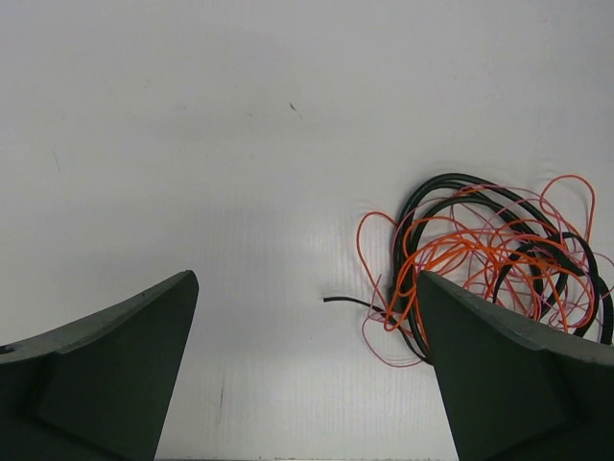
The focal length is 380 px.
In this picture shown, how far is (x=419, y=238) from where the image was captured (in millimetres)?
290

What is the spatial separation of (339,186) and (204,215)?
0.105m

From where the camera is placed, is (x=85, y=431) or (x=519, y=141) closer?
(x=85, y=431)

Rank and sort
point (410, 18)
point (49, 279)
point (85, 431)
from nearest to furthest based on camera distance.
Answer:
point (85, 431) < point (49, 279) < point (410, 18)

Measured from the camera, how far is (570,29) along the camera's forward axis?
30.8 centimetres

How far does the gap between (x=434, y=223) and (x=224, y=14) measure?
0.233m

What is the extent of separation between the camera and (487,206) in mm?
291

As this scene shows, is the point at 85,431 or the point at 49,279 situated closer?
the point at 85,431

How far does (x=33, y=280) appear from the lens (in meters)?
0.277

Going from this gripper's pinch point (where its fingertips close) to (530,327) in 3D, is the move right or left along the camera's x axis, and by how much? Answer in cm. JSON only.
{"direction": "right", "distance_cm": 5.5}

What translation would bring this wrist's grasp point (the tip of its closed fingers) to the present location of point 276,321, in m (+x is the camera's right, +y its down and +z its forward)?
(-0.023, 0.047, 0.136)

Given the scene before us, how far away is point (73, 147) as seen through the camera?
283 millimetres

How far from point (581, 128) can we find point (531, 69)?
64 mm

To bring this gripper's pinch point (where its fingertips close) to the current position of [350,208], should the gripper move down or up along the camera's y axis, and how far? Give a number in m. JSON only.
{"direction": "up", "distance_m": 0.038}

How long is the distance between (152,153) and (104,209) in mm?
56

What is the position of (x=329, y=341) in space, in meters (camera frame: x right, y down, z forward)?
(0.016, 0.080, 0.287)

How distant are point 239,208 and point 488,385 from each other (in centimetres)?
22.6

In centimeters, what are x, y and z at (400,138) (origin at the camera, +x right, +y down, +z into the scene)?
(7.2, -7.7, 29.6)

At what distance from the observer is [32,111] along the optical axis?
0.283 m

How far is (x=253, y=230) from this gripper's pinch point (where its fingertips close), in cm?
14.5

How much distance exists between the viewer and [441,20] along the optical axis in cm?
30.3

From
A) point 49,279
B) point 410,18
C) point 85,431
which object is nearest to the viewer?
point 85,431

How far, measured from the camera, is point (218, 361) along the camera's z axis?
0.282 meters

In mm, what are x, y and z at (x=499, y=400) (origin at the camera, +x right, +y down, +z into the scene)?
(44, 38, 86)

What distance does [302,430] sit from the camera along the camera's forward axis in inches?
11.16

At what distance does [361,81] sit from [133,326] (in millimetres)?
262

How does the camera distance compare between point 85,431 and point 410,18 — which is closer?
point 85,431
